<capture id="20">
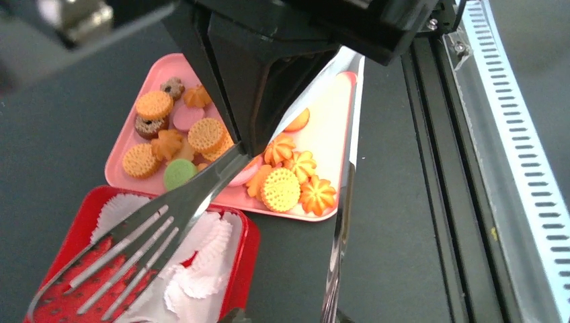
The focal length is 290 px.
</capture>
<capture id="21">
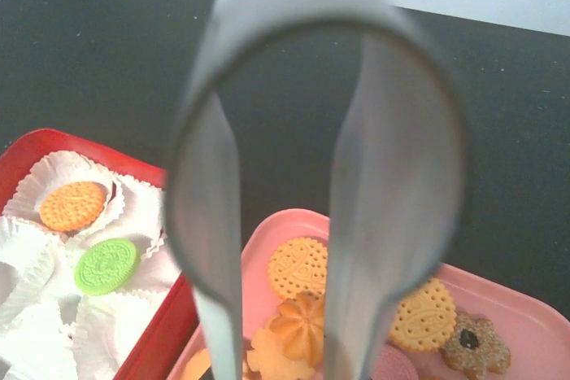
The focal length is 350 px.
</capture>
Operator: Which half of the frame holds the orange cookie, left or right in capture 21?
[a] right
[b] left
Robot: b
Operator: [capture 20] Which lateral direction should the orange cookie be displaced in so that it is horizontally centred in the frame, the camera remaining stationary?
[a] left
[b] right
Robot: b
